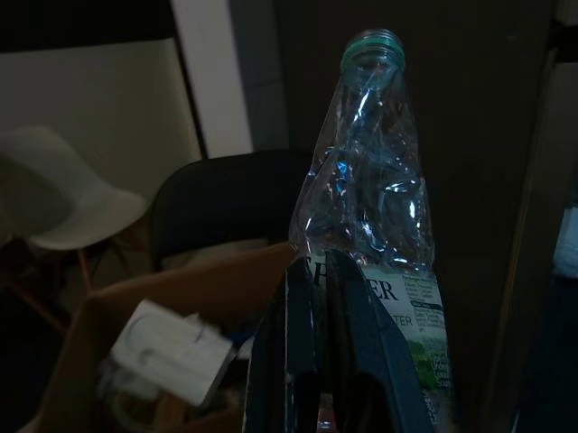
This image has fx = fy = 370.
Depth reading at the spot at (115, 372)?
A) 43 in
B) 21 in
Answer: B)
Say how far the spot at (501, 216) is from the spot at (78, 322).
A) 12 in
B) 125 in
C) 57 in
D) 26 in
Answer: D)
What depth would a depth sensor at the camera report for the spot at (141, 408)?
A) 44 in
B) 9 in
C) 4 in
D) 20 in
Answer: D)
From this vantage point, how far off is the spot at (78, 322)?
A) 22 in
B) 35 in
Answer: A)
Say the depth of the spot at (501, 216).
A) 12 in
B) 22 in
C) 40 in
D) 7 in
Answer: B)
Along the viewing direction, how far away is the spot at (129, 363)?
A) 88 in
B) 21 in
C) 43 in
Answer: B)
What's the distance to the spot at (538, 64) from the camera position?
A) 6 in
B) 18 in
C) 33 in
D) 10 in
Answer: B)
